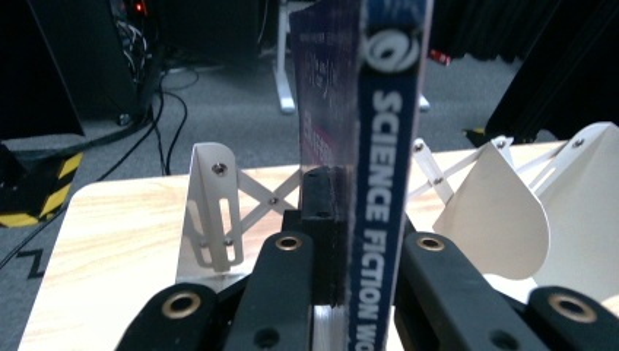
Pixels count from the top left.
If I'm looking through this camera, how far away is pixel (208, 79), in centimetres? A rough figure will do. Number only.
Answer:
169
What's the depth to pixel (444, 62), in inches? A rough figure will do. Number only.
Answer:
84
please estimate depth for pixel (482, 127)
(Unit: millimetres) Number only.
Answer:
1684
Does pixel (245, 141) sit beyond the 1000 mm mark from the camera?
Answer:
Yes
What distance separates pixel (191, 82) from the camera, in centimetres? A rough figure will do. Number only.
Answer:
166
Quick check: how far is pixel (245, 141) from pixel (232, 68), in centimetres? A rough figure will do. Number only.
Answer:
64
